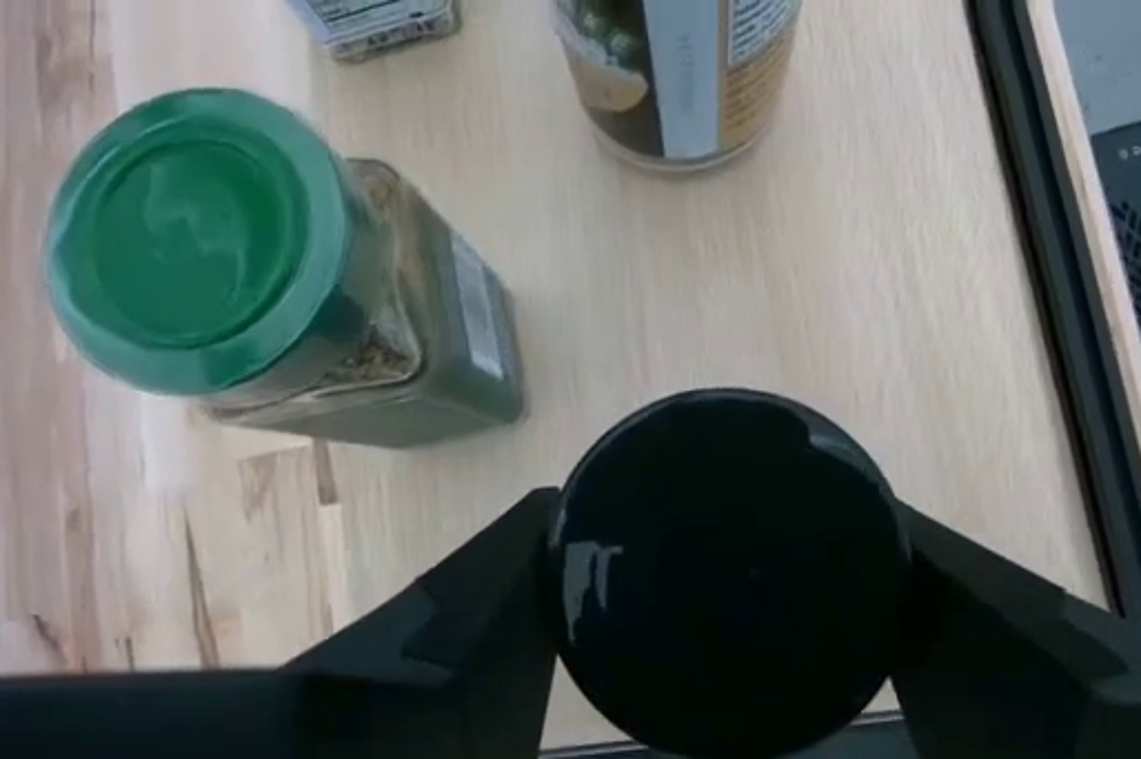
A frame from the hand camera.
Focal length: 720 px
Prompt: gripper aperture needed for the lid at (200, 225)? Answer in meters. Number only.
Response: 0.044

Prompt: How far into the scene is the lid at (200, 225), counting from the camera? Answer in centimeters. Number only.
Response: 9.9

